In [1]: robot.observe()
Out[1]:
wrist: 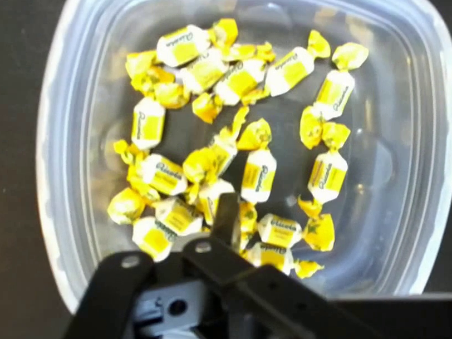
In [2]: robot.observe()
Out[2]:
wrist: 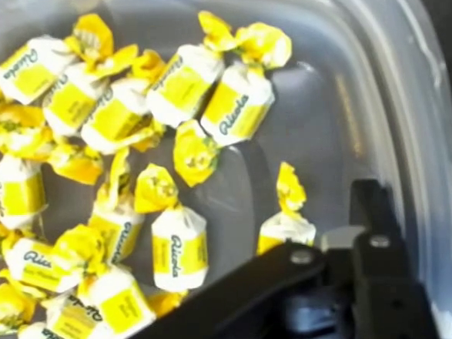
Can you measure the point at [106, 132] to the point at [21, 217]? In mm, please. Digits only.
46
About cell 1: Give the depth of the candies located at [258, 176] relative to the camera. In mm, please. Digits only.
207
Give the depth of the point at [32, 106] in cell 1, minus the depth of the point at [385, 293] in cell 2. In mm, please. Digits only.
123
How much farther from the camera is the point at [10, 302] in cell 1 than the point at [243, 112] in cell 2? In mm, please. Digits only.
39
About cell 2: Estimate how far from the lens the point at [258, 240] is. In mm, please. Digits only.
214
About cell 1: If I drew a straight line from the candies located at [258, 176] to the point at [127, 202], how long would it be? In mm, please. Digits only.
67
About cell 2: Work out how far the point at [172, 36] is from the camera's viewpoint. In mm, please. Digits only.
203
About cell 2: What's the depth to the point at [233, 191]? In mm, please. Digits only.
213
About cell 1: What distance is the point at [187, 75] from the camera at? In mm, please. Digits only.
206
